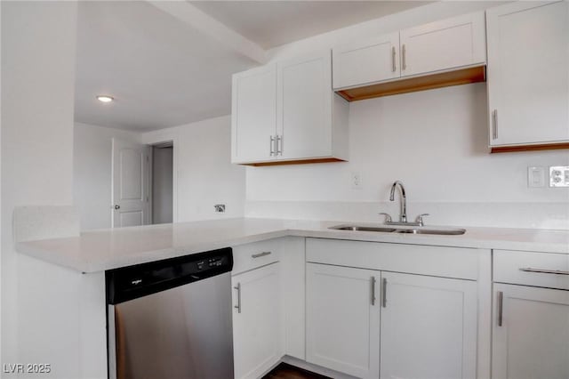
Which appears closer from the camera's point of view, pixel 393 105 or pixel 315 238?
pixel 315 238

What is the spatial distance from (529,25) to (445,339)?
1557mm

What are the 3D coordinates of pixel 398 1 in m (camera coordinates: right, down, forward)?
(0.72, -1.18, 2.02)

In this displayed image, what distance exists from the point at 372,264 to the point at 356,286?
0.16 metres

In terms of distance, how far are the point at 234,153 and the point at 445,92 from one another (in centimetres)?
151

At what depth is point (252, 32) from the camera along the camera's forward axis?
2.36m

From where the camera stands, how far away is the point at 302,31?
2381mm

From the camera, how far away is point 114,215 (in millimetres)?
4621

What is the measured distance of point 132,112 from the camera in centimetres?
414

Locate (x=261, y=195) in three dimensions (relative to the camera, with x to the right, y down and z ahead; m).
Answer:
(-0.19, 0.05, 2.74)

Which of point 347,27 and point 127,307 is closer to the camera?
point 127,307

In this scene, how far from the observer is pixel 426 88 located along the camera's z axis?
2053 mm

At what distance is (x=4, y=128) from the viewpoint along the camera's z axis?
47.8 inches

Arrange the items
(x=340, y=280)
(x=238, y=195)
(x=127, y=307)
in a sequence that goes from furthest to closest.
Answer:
1. (x=238, y=195)
2. (x=340, y=280)
3. (x=127, y=307)

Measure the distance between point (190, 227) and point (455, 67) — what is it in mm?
1718

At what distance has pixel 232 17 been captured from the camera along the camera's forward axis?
2139 millimetres

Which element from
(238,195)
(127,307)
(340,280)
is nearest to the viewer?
(127,307)

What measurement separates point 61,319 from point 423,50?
208 cm

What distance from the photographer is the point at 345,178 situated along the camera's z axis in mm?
2352

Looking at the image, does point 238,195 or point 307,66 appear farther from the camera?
point 238,195

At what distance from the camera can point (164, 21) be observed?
191 centimetres

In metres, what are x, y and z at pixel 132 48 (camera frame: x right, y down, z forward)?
(-1.10, -1.02, 2.33)

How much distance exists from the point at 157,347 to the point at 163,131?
14.9ft
